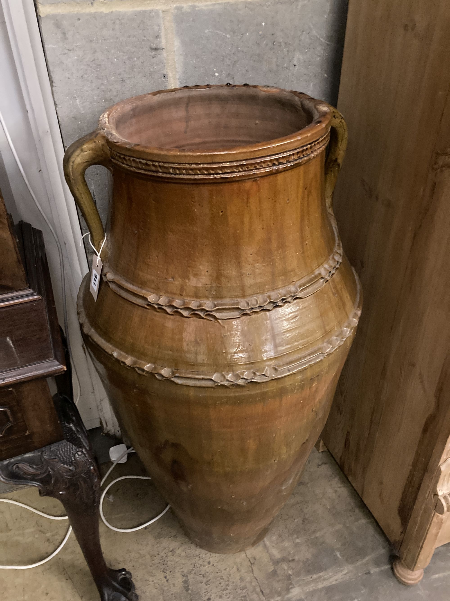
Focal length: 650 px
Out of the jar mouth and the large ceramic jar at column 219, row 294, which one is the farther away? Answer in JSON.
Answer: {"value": "jar mouth"}
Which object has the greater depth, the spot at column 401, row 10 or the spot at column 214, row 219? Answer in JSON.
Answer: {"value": "spot at column 401, row 10"}
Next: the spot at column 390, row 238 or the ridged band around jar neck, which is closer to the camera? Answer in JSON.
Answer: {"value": "ridged band around jar neck"}
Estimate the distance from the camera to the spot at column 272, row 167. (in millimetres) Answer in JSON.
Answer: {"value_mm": 1068}
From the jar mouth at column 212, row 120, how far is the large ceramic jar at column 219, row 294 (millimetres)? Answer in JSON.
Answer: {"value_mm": 469}
